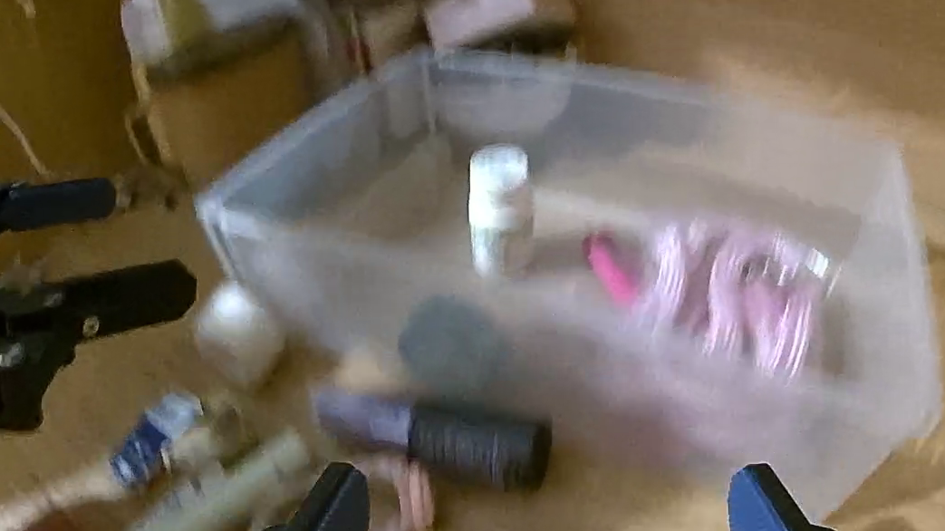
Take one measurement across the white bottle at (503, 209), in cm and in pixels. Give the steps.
Actual size: about 2.8 cm
Edges: (468, 211), (532, 209)
Size in pixels = sqrt((532 - 468)^2 + (211 - 209)^2) = 64 px
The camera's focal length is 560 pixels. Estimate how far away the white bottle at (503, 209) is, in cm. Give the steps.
Distance = focal length * actual size / size in pixels = 560 * 2.8 / 64 = 24.5 cm
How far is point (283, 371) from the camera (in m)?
0.230
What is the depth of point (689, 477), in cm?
18.5
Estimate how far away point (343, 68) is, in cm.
30.1
